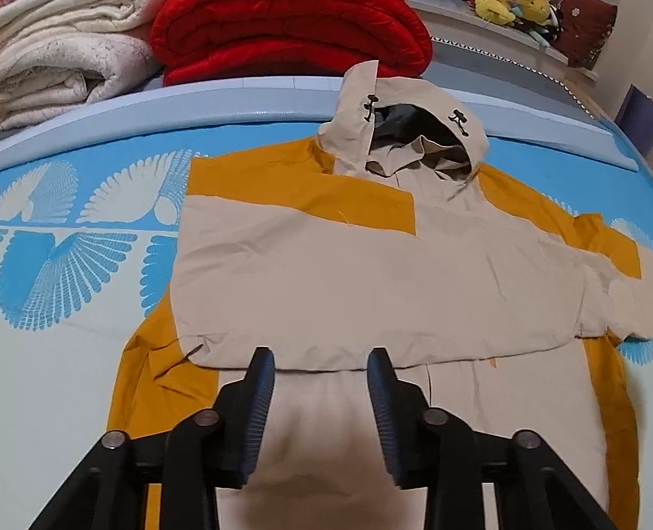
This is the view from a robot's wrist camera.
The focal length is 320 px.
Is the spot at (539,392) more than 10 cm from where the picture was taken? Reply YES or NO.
YES.

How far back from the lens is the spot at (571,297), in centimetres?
33.1 cm.

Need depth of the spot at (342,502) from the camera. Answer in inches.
7.9 in.

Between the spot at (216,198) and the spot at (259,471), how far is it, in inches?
11.1 in.

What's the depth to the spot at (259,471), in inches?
8.3 in.

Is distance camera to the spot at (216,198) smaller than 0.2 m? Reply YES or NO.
NO.

